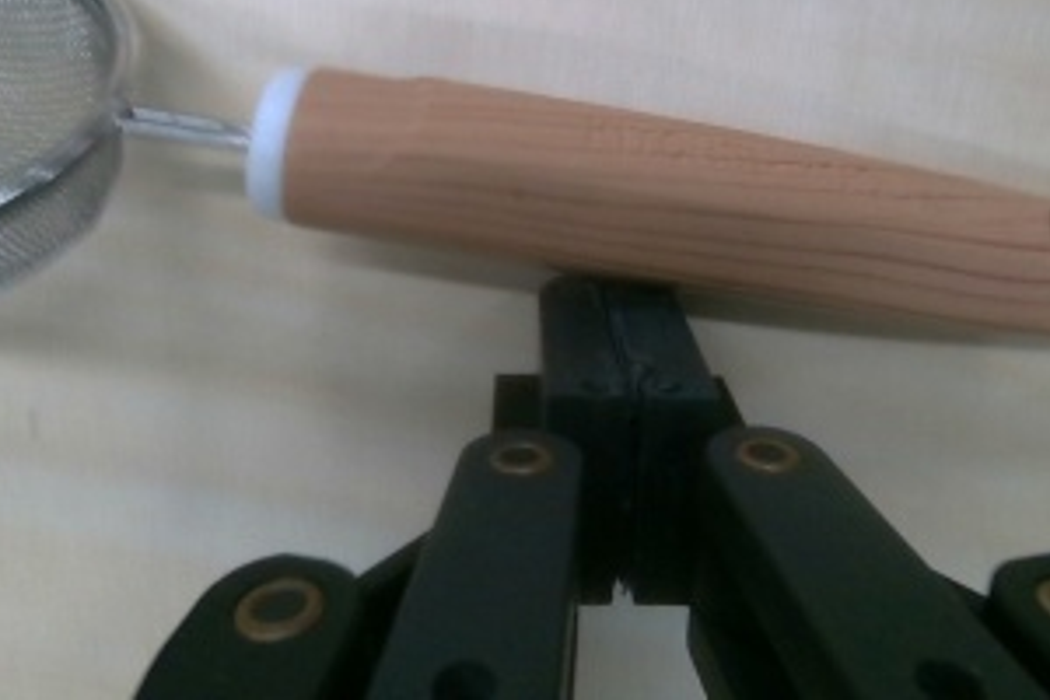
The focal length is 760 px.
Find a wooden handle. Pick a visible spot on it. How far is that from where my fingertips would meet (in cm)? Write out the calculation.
Where the fingertips would meet: at (590, 323), depth ≈ 11.2 cm
Wooden handle: at (572, 183), depth ≈ 10.4 cm
Ahead = object depth - fingertip depth = 10.4 - 11.2 = -0.8 cm
Right of the fingertips ≈ -0.3 cm
Down from the fingertips ≈ -2.0 cm
Total distance = √(ahead² + right² + down²) = √((-0.8)² + (-0.3)² + (-2.0)²) = 2.2 cm
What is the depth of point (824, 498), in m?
0.065
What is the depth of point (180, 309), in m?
0.124
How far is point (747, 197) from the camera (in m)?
0.105
